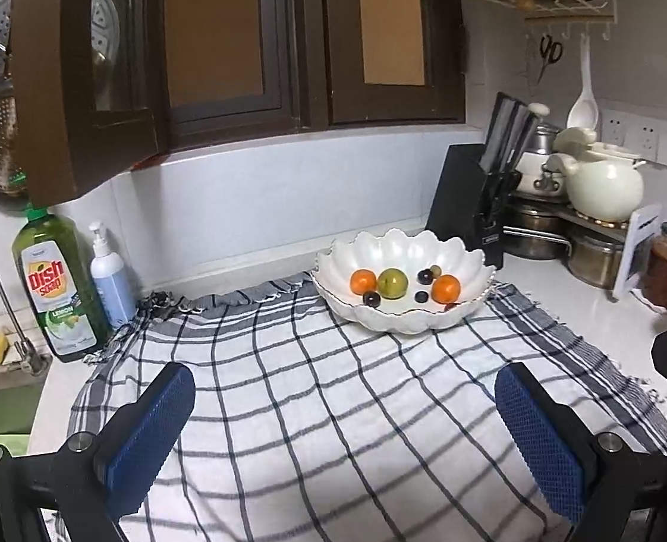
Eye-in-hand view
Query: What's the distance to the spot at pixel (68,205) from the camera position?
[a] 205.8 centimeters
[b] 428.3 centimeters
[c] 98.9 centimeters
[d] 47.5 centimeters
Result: d
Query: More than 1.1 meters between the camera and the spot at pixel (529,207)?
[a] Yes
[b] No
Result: b
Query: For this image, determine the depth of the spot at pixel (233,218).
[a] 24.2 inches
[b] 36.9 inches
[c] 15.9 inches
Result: a
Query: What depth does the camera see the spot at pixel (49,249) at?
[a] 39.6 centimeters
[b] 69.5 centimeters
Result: a
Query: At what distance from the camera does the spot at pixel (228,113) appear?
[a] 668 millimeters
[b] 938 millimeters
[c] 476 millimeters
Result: a
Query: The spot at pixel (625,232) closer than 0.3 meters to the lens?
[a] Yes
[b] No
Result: b
